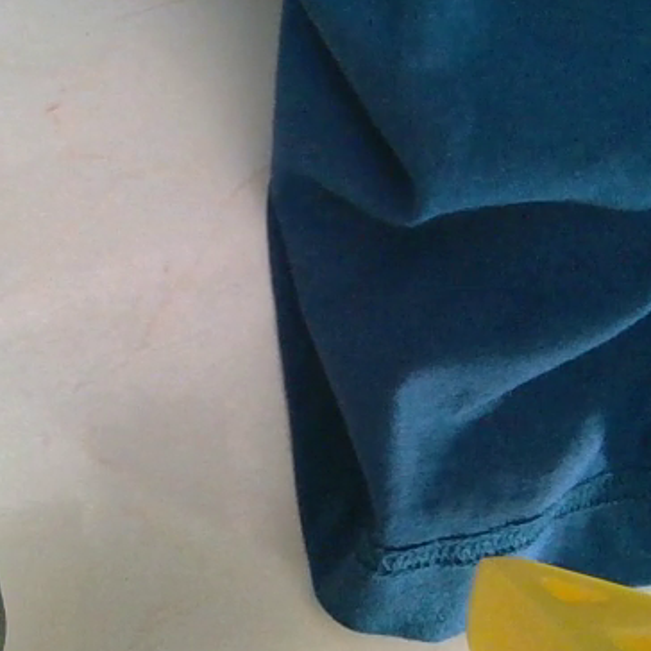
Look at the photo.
- What's the lateral misalignment of the stitched hem seen at x=456, y=557 relative to the jaws? Measure in centimetres.
- Close to 4.3 centimeters right.
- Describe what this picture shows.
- A wrinkled blue cloth item with a stitched hem lies on a pale surface, with a yellow gripper finger at the bottom right.
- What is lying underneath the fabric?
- A pale, smooth-looking surface
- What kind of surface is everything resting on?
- It is a pale, off-white surface with faint marks on it.
